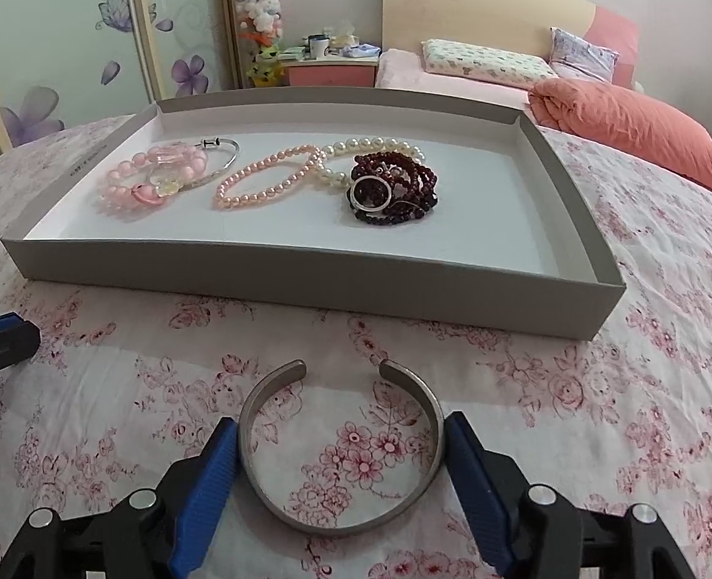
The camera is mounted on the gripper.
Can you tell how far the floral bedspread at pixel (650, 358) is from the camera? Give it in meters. around 0.140 m
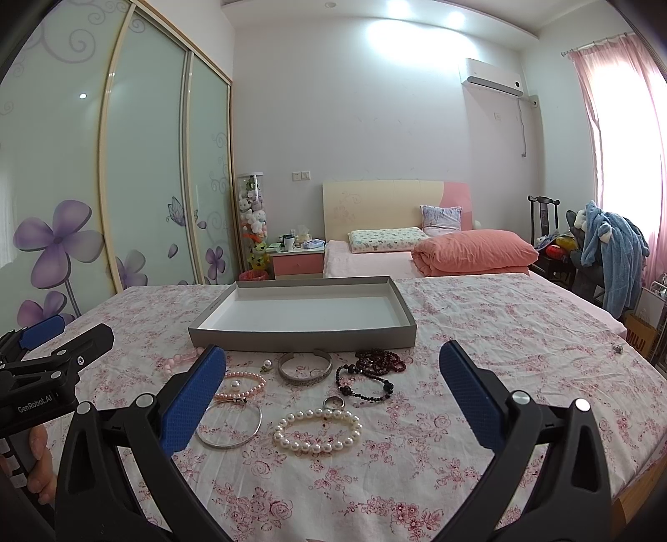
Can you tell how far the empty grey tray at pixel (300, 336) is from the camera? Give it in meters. around 0.323 m
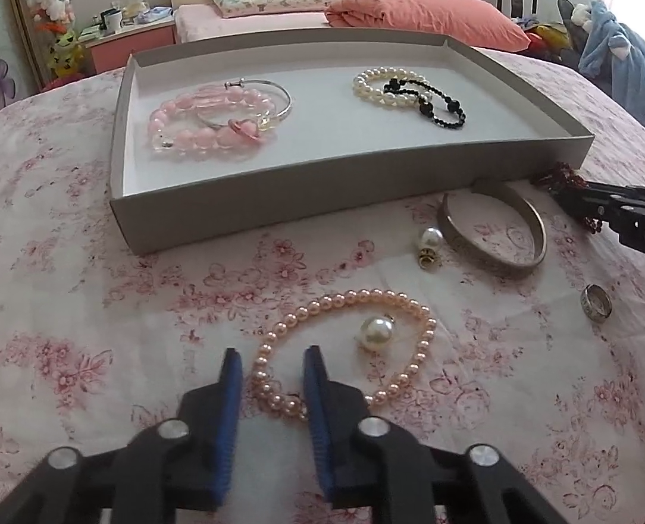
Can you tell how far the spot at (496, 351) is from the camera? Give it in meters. around 0.139 m
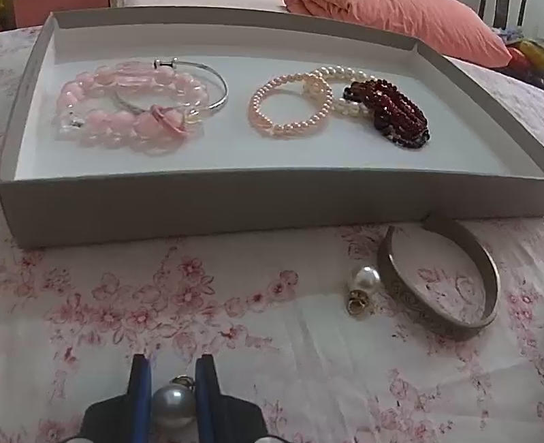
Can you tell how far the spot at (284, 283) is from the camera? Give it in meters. around 0.160 m
